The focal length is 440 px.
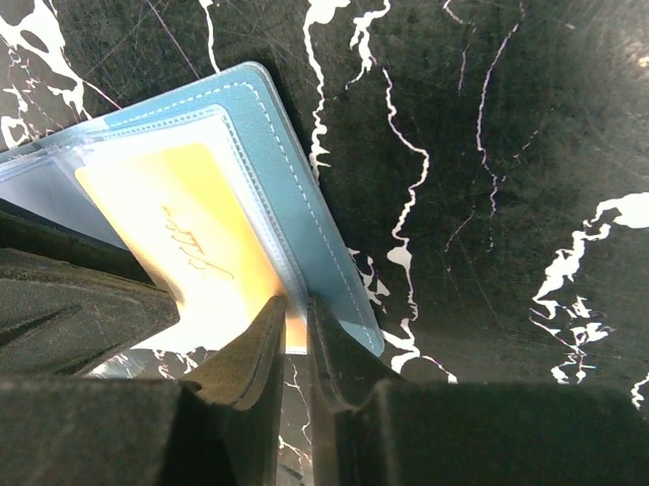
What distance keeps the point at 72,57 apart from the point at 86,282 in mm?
68

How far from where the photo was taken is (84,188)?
0.479 feet

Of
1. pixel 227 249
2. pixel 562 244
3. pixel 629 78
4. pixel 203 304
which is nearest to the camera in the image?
pixel 629 78

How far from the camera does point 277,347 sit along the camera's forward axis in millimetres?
111

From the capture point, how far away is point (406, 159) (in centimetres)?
10.8

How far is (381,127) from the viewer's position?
0.345 ft

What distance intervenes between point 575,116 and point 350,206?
0.056 m

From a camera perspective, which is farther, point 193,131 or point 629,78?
point 193,131

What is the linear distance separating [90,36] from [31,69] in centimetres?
3.2

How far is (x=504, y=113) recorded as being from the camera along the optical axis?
0.307ft

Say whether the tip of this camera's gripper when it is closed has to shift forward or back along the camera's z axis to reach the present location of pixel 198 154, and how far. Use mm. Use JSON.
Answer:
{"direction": "back", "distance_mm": 29}

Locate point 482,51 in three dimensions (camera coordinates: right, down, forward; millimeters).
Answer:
(31, -38, 88)

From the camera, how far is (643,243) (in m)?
0.100

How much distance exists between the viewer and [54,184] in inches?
6.27

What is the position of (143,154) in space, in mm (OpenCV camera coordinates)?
(-53, -26, 127)

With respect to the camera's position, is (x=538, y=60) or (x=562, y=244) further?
(x=562, y=244)

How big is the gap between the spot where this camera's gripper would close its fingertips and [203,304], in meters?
0.038

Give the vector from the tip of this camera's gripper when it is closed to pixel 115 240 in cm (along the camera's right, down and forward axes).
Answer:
(-7.0, -2.2, 1.5)

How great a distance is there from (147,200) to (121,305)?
0.119 ft

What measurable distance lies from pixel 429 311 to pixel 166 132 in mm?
93

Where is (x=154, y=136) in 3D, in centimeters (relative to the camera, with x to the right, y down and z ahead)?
(-4.8, -3.0, 12.2)

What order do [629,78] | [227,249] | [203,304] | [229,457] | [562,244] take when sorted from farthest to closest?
1. [203,304]
2. [227,249]
3. [562,244]
4. [629,78]
5. [229,457]

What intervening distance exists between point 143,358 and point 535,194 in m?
0.221

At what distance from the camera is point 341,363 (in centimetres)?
8.6

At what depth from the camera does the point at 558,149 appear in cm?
9.4

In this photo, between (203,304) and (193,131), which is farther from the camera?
(203,304)

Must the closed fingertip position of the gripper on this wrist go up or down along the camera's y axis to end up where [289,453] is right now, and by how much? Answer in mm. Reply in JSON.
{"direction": "down", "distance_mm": 98}
